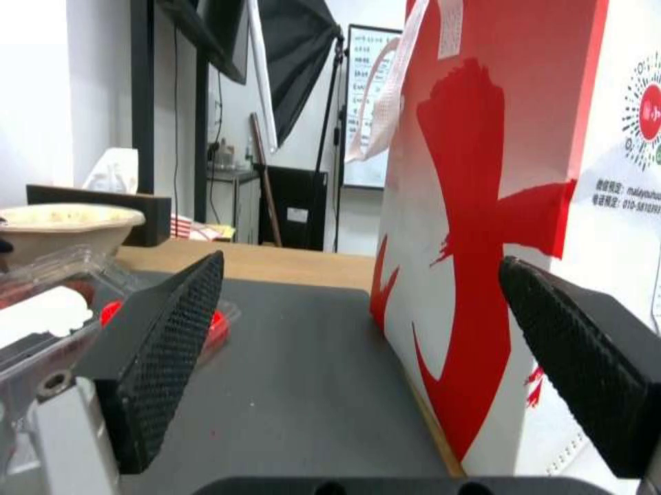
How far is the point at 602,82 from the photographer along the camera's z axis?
16.6 centimetres

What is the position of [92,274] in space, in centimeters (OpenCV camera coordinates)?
(-28.1, 2.4, 38.9)

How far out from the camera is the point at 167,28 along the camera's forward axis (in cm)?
102.6

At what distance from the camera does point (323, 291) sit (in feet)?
1.803

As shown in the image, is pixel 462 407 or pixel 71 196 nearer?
pixel 462 407

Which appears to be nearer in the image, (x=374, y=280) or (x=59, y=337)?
(x=59, y=337)

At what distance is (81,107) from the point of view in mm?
760

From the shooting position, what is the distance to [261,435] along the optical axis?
10.16 inches

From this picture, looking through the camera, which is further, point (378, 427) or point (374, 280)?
point (374, 280)

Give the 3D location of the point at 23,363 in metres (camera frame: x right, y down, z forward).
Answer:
(-0.246, 0.069, 0.264)

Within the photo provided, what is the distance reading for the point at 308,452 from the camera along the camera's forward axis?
247 mm

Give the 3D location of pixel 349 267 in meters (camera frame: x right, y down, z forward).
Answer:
(0.036, 0.030, 0.703)

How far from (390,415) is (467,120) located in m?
0.194

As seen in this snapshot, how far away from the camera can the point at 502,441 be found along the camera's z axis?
0.202m

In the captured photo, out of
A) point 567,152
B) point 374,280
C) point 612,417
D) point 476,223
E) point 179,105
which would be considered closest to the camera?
point 612,417

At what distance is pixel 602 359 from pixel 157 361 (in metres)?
0.106

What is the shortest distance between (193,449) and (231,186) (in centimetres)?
164.8

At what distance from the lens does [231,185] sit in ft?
5.855

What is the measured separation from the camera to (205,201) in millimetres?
1423

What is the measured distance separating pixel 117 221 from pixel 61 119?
396mm

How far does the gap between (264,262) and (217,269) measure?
1.847 ft

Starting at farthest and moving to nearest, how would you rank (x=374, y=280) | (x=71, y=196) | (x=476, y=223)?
(x=71, y=196), (x=374, y=280), (x=476, y=223)

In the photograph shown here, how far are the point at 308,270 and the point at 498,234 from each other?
47.0cm
